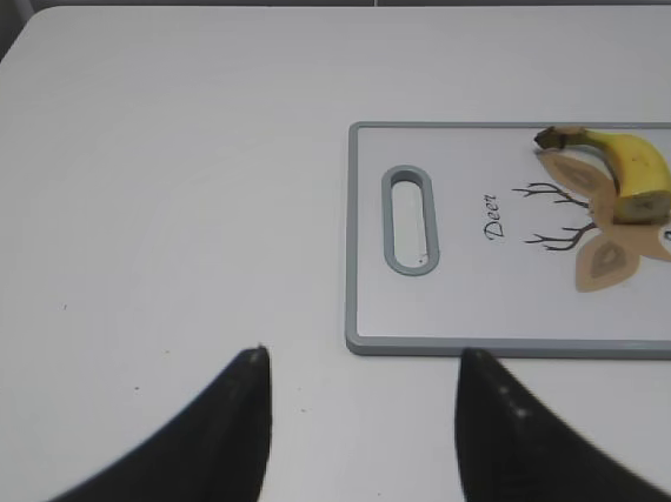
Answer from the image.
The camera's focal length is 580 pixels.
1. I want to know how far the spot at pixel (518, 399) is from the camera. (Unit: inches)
3.9 inches
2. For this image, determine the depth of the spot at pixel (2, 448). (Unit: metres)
0.344 metres
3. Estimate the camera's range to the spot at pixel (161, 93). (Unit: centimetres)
55.7 centimetres
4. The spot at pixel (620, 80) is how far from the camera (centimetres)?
54.9 centimetres
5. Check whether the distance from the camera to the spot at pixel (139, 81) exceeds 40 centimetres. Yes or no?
yes
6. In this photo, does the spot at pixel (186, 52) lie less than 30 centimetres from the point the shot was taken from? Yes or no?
no
